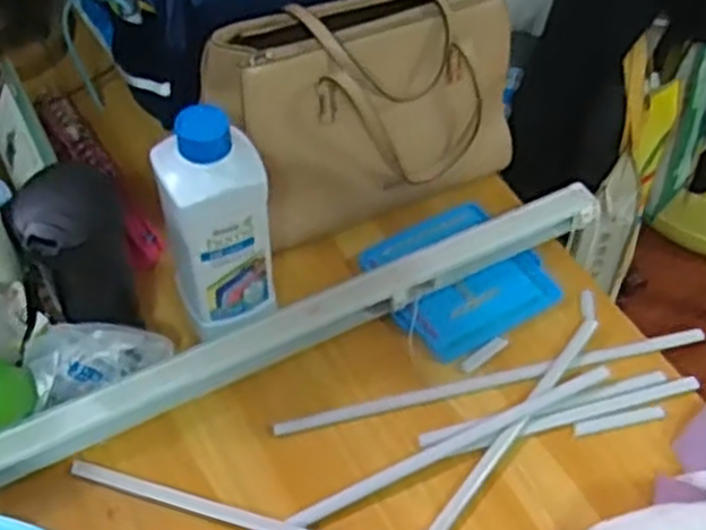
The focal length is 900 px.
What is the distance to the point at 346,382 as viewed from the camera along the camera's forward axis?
0.794 meters

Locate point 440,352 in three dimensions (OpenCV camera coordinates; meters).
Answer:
(0.080, 0.080, 0.812)

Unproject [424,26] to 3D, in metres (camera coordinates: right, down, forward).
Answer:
(0.065, -0.214, 0.812)

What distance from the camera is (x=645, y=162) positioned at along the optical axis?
3.873ft

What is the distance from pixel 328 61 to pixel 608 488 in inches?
16.98

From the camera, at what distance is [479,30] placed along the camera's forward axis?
834mm

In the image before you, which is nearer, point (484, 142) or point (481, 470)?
point (481, 470)

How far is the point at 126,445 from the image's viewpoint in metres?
0.749

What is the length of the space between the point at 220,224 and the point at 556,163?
19.01 inches

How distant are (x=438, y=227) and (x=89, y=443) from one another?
390 millimetres

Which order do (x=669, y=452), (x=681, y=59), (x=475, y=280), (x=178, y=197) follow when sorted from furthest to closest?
(x=681, y=59) → (x=475, y=280) → (x=669, y=452) → (x=178, y=197)

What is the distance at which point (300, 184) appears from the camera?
0.841 meters

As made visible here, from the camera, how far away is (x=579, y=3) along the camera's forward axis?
1.022 m

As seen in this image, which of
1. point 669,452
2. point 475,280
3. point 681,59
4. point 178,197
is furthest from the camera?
point 681,59

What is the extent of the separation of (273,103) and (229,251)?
0.144m

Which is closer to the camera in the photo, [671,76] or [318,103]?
[318,103]

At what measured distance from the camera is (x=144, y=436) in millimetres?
757

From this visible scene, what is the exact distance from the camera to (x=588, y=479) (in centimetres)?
73.8

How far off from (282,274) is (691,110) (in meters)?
0.640

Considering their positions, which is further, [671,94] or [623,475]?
[671,94]

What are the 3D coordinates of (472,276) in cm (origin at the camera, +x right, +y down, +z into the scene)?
(11.6, 1.2, 86.7)

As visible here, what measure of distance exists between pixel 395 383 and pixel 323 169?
20.9cm

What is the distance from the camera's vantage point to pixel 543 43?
41.11 inches
